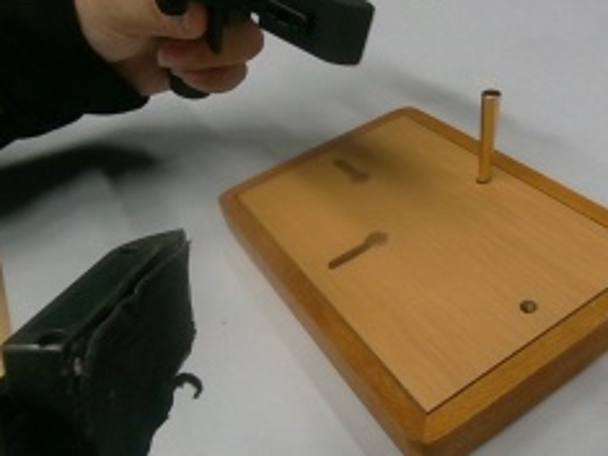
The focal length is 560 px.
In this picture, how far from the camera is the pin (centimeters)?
23.5 centimetres
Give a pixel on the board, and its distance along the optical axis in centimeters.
x=425, y=268, 21.3 centimetres
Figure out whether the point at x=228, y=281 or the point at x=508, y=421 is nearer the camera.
The point at x=508, y=421
